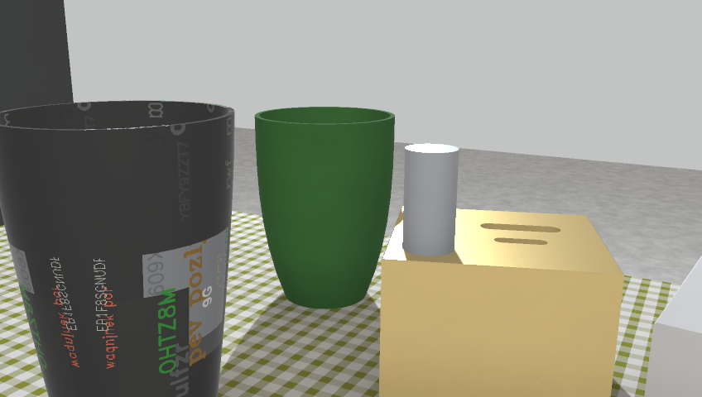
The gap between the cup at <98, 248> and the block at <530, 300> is 6 centimetres.
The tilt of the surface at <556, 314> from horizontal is 90°.
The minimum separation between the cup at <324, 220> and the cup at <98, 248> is 8 centimetres.
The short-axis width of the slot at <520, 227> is 1 centimetre.
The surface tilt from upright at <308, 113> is 0°.
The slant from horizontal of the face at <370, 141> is 90°.
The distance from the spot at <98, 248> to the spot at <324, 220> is 17 centimetres.
